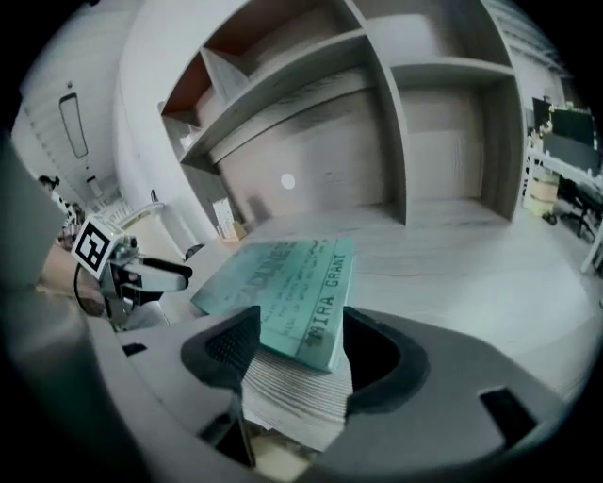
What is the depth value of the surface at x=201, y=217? The surface at x=201, y=217 sits about 76.5 cm away.
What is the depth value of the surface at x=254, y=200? The surface at x=254, y=200 sits about 52.0 cm away.
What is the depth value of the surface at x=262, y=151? The surface at x=262, y=151 sits about 39.0 cm away.
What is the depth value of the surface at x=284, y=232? The surface at x=284, y=232 sits about 38.6 cm away.
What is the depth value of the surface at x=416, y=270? The surface at x=416, y=270 sits about 16.2 cm away.
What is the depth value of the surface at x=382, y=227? The surface at x=382, y=227 sits about 26.2 cm away.
